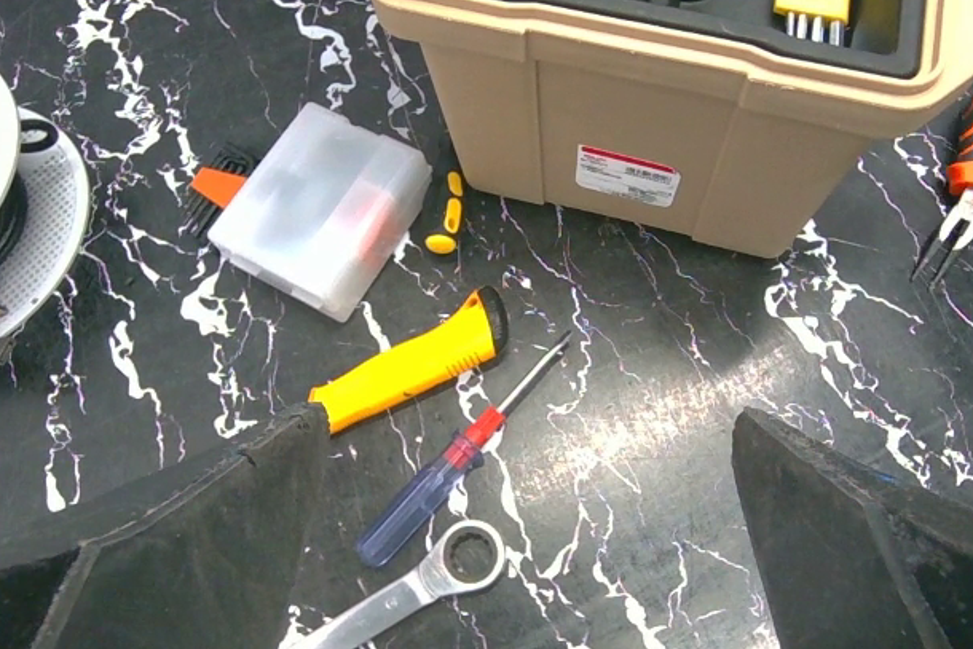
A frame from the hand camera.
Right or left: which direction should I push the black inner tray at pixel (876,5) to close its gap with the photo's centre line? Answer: left
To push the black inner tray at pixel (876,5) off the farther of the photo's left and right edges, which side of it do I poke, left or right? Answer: right
